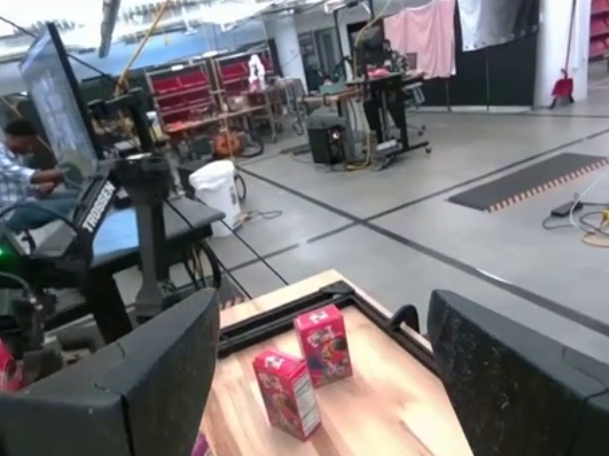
Q1. Depth reading at the surface at (x=479, y=260)? (Unit: meters) Digits only.
A1. 2.70

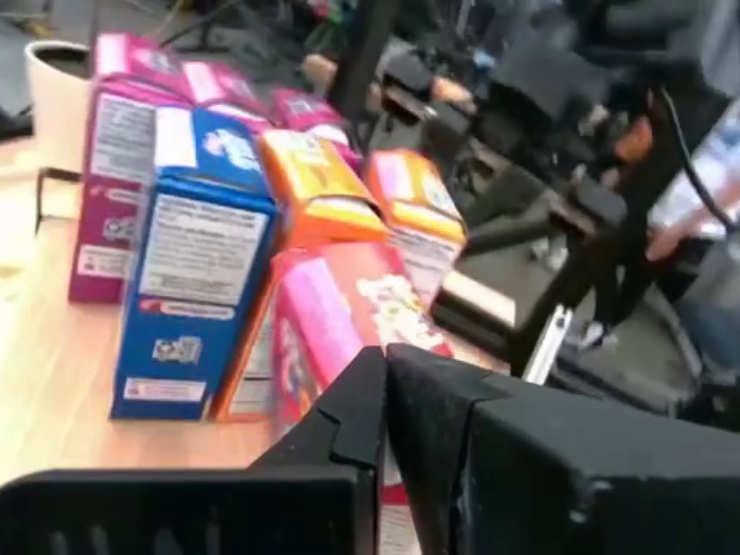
Q2. Depth reading at the surface at (x=105, y=313)? (Unit: meters) Digits only.
A2. 0.26

